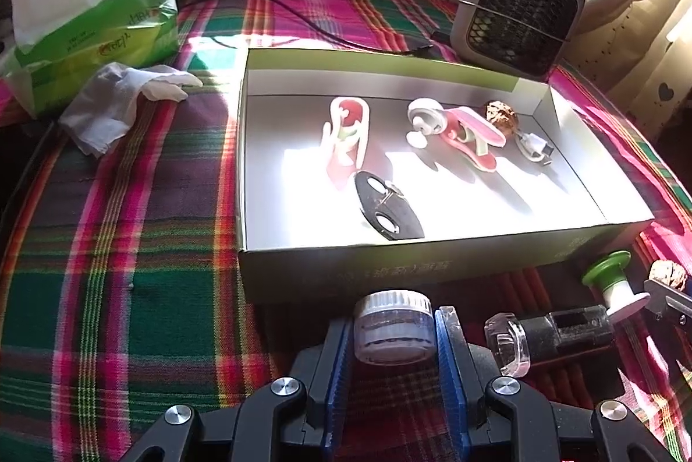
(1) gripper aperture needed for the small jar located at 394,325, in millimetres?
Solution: 26 mm
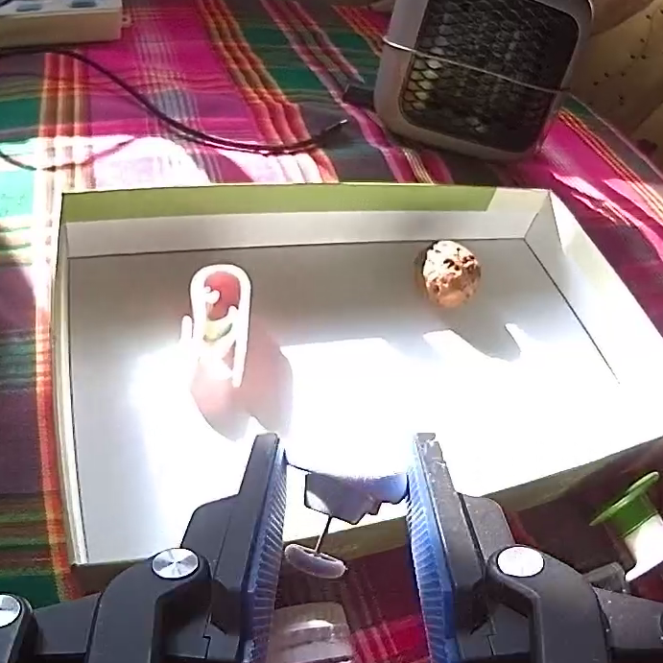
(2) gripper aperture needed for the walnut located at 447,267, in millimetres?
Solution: 27 mm
